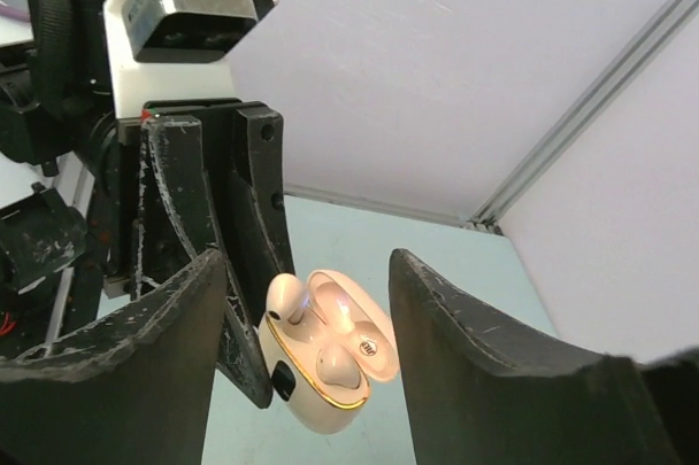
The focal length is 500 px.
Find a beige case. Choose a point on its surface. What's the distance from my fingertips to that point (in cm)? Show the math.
Where the fingertips would meet: pixel (305, 260), depth ≈ 14.9 cm
Beige case: pixel (325, 405), depth ≈ 17.9 cm
Forward = object depth - fingertip depth = 17.9 - 14.9 = 3.0 cm
Right of the fingertips ≈ 0.7 cm
Down from the fingertips ≈ 5.7 cm
Straight-line distance = √(forward² + right² + down²) = √(3.0² + 0.7² + 5.7²) = 6.5 cm
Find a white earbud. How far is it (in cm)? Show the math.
Pixel: (338, 372)
Edges: (316, 366), (358, 366)
Apparent size = 358 - 316 = 42 px
Physical size ≈ 1.5 cm
Distance = focal length × physical size / apparent size = 500 × 1.5 / 42 = 17.9 cm
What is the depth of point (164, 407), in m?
0.089
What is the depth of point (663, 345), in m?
0.664
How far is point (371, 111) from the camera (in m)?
0.799
